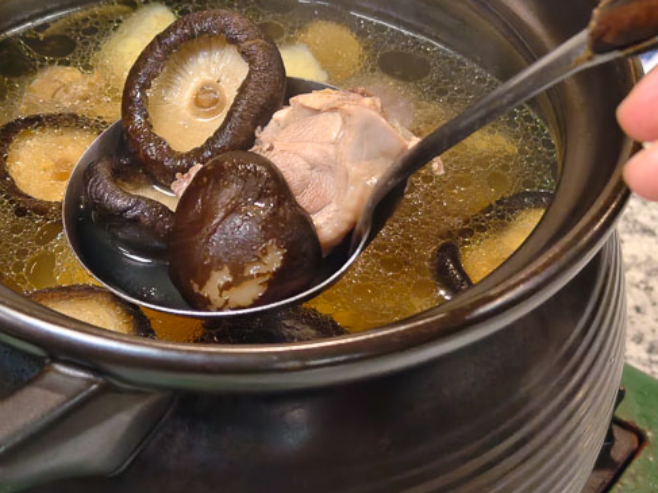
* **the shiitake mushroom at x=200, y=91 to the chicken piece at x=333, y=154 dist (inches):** 2.7
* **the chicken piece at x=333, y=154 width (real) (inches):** 2.0
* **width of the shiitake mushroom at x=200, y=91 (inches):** 1.8
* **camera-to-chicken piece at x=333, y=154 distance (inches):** 24.6
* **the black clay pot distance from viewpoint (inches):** 21.6
